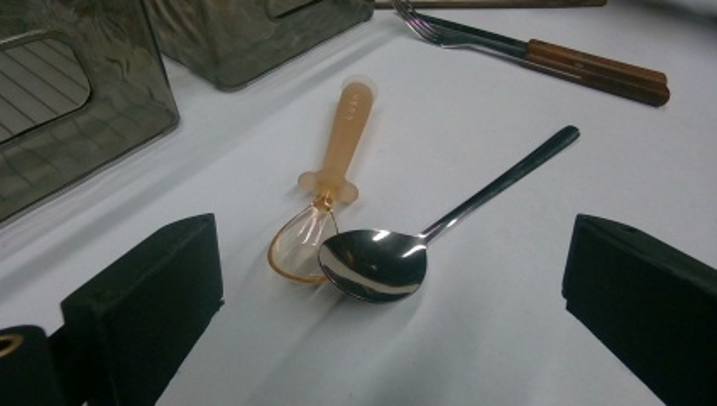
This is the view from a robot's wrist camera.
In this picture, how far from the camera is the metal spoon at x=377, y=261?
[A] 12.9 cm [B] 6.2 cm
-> A
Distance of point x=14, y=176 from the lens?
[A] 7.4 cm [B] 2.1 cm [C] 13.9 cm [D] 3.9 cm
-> C
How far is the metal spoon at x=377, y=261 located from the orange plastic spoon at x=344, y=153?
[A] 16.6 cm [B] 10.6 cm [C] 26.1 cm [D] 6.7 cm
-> D
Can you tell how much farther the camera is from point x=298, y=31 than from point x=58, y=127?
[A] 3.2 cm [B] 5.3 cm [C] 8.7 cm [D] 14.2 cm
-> C
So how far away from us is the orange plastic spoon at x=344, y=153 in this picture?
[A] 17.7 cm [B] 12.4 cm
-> A
